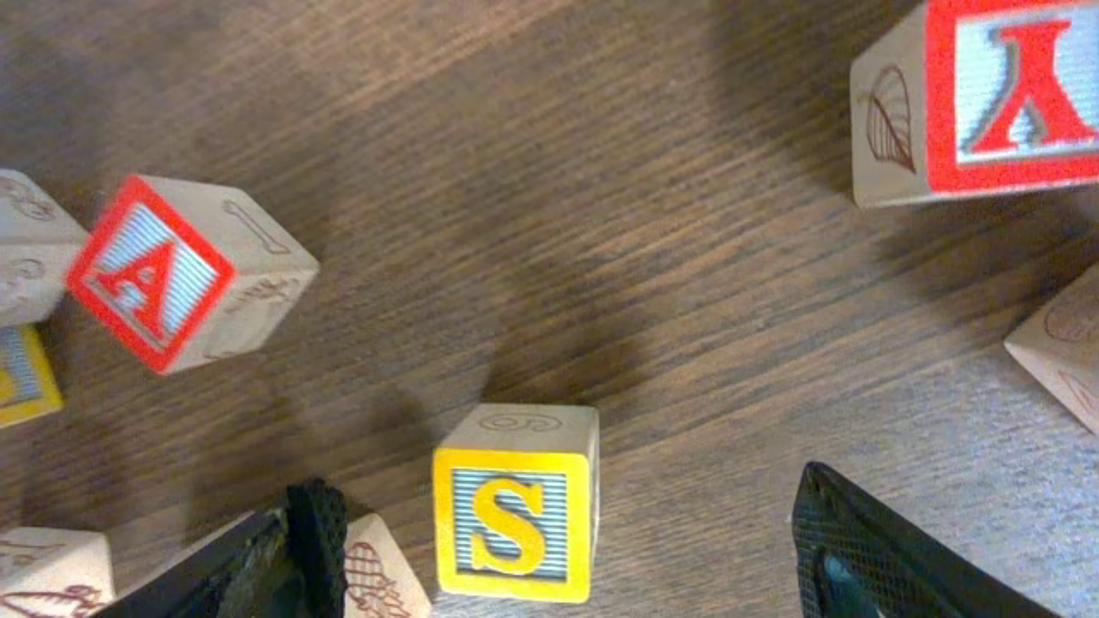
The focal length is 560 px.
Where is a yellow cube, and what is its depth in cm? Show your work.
Location: (28, 387)
Endpoints: (30, 327), (30, 418)
Span in the image = 418 − 327 = 91 px
Actual span ≈ 2.5 cm
Depth = focal length × actual span ÷ span in the image = 560 × 2.5 ÷ 91 = 15.4 cm
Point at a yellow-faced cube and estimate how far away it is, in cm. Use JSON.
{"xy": [517, 457], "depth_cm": 10.3}
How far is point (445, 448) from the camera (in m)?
0.106
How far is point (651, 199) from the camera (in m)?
0.125
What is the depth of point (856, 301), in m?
0.121
